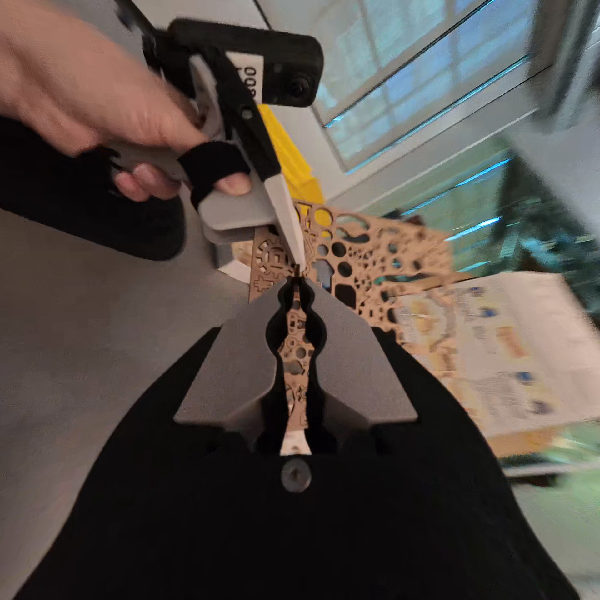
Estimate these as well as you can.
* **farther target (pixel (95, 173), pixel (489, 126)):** pixel (489, 126)
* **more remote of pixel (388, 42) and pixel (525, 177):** pixel (525, 177)
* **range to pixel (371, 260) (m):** 0.20
